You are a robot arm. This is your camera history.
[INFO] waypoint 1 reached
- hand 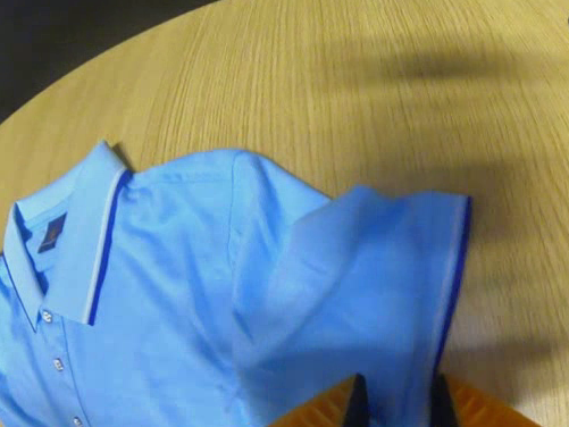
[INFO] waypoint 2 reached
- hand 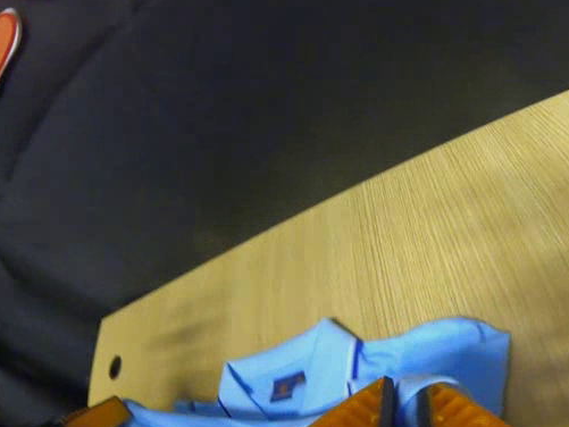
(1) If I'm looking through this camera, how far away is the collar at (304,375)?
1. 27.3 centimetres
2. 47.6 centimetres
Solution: 1
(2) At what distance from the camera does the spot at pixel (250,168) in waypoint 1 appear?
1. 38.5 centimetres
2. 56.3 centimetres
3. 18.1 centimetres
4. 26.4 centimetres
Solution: 3
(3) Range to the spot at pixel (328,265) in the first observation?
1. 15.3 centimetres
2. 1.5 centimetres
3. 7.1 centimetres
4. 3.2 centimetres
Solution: 1
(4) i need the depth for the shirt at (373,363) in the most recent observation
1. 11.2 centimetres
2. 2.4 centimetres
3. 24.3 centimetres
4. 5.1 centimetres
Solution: 3
